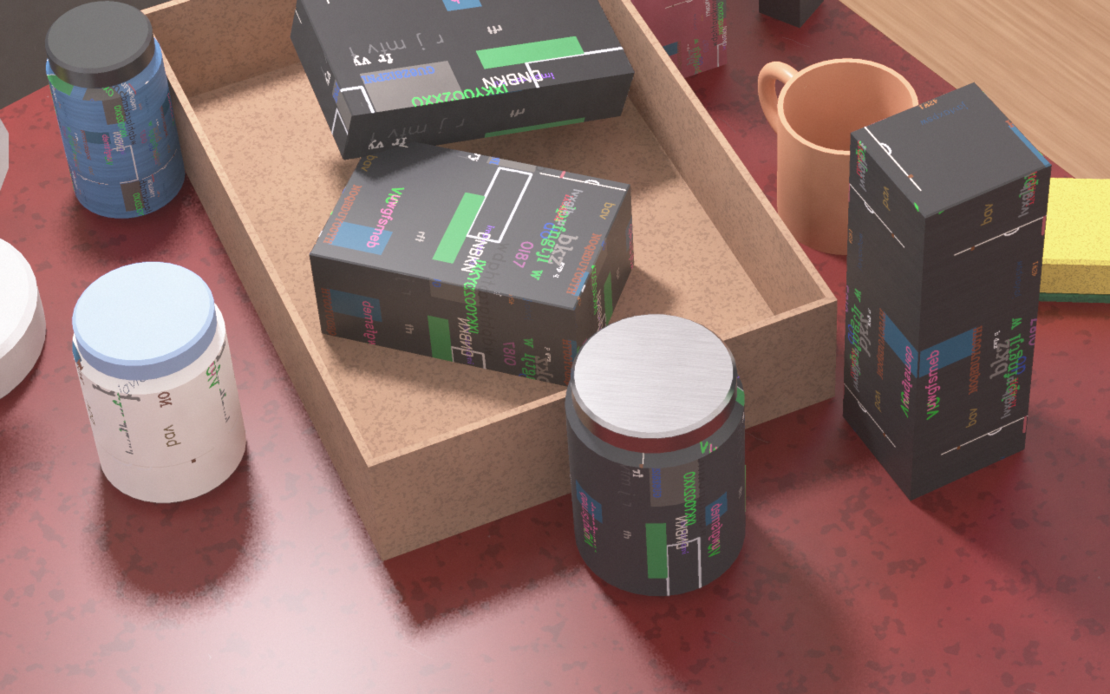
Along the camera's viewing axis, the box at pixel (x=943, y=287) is 1.5 meters out.
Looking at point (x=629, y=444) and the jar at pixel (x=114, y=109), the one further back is the jar at pixel (x=114, y=109).
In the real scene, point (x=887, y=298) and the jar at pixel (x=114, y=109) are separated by 0.5 meters, point to point.
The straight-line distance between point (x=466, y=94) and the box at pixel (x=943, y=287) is 0.3 meters.
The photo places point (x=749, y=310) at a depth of 1.7 meters.
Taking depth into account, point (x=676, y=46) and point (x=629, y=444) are 0.4 meters apart.
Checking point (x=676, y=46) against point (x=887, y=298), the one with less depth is point (x=887, y=298).
